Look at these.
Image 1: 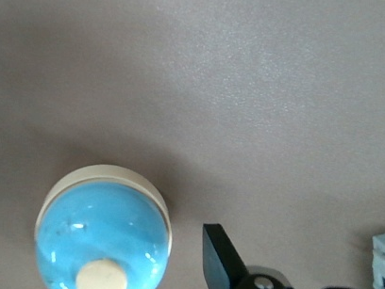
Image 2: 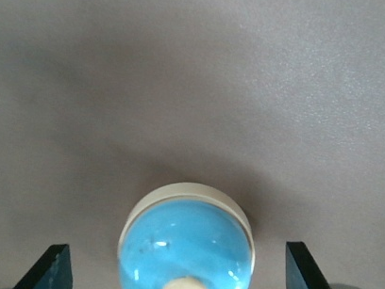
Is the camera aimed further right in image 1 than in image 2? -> Yes
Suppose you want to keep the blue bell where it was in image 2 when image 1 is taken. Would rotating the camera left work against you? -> No
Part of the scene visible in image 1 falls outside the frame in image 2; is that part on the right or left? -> Right
